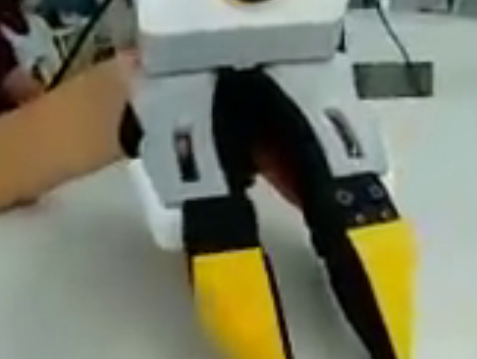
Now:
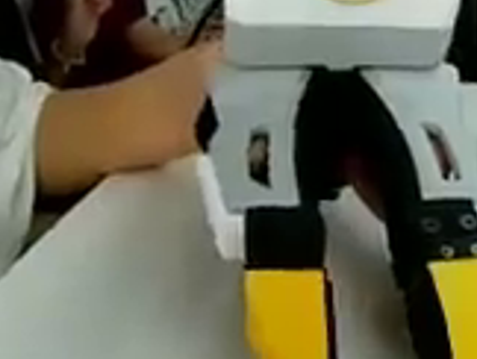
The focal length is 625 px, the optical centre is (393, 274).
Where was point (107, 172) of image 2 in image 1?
out of view
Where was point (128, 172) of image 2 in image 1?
out of view
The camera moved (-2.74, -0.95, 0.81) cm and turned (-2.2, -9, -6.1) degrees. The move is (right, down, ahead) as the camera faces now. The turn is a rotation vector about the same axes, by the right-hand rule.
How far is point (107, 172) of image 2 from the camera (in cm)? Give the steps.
Match in image 1: out of view, so can't triangulate
Depth by eye ≈ 36.1 cm
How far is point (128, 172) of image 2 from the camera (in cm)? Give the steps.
Match in image 1: out of view, so can't triangulate
Depth by eye ≈ 36.9 cm
